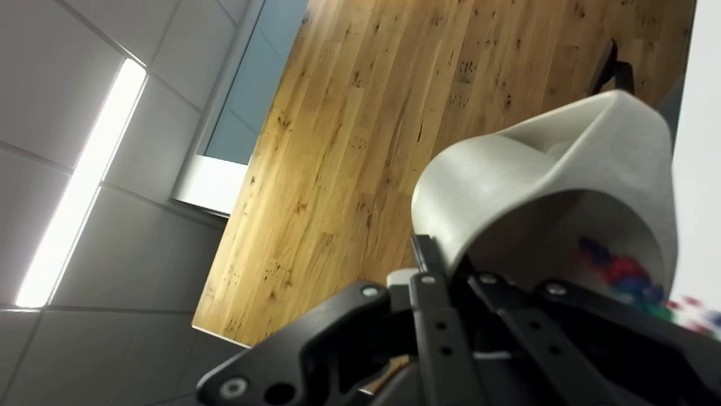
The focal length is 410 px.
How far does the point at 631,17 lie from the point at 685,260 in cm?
246.8

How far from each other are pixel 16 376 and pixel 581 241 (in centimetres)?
262.1

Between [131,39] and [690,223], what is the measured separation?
246.8cm

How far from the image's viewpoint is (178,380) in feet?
9.930

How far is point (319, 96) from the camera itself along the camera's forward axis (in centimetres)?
265.0

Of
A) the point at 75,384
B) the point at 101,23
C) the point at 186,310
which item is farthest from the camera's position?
the point at 186,310

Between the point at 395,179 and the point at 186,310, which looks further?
the point at 186,310

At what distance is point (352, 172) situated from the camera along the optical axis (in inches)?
96.34

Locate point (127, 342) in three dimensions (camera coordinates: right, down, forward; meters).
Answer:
(-1.442, 0.834, 2.527)

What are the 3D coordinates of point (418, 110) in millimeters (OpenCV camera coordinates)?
(329, -571, 2470)

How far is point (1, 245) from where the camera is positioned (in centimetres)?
179.8

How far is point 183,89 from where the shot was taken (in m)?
2.520

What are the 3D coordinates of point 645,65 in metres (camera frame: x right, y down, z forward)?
(1.503, -0.747, 2.206)

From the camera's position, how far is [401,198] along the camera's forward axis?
2330 mm

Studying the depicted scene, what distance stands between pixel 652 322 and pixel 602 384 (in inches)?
1.59

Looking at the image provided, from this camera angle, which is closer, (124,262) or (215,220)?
(124,262)

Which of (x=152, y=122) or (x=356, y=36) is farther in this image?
(x=356, y=36)

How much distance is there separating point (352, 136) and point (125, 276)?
1.569m

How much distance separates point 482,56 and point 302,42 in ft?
3.898

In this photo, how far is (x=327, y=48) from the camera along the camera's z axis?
2.739 metres

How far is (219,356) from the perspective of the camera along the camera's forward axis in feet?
11.048

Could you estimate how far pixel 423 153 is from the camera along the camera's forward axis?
238.1 centimetres

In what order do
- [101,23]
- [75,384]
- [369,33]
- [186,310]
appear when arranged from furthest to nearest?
[186,310]
[369,33]
[75,384]
[101,23]
